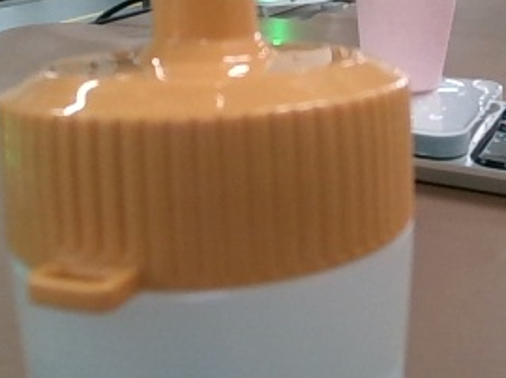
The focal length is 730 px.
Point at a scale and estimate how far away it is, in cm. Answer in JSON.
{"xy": [490, 135], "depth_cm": 48.9}
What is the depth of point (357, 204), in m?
0.083
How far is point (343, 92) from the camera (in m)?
0.083
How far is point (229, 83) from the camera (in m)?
0.083
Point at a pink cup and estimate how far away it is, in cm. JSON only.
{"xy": [407, 29], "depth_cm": 50.3}
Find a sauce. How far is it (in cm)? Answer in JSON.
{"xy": [208, 287], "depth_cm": 7.7}
